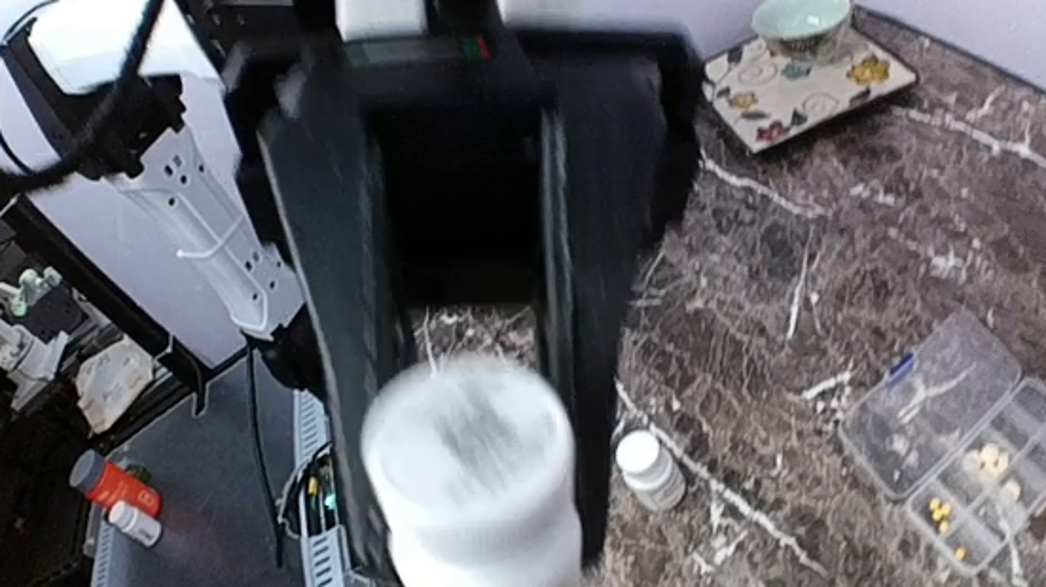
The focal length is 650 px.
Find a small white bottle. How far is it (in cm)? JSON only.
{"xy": [649, 466], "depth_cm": 38.4}
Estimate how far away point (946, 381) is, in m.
0.368
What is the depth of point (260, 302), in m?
0.501
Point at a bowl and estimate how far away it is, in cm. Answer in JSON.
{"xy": [800, 21], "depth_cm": 62.1}
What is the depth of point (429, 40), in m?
0.125
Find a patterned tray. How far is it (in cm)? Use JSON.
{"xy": [772, 97], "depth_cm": 63.5}
